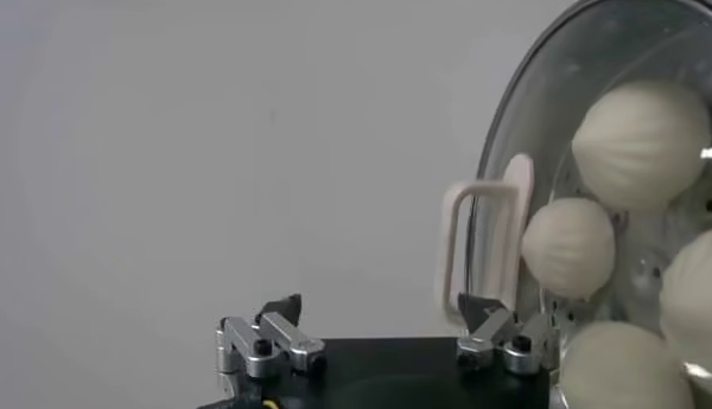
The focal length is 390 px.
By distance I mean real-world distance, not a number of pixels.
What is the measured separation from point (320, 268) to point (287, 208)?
9.8cm

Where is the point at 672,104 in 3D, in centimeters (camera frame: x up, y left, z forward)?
(5.5, -17.3, 21.0)

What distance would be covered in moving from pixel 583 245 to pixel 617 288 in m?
0.038

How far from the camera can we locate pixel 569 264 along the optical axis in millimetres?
279

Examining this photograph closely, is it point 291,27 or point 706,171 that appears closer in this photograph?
point 706,171

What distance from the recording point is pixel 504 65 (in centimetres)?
55.0

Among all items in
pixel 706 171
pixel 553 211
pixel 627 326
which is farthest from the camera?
pixel 553 211

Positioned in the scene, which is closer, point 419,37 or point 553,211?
point 553,211

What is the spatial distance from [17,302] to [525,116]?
71.0cm

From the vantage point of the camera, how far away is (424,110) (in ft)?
1.807

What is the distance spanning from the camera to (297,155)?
0.552 m

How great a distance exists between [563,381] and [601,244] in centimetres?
10.0

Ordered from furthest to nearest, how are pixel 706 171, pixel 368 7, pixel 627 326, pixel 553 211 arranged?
pixel 368 7 → pixel 553 211 → pixel 627 326 → pixel 706 171

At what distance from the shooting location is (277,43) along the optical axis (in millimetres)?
545

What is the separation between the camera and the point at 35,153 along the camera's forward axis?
55.5 cm

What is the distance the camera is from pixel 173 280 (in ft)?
1.844

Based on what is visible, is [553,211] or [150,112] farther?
[150,112]

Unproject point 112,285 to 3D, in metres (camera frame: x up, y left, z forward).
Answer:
(-0.117, 0.354, 0.563)

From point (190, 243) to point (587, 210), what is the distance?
496 millimetres

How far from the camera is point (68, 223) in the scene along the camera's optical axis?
56.0 cm

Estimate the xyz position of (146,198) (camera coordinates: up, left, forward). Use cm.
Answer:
(0.8, 30.0, 55.8)

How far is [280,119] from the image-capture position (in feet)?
1.805

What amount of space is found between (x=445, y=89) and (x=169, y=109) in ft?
1.286
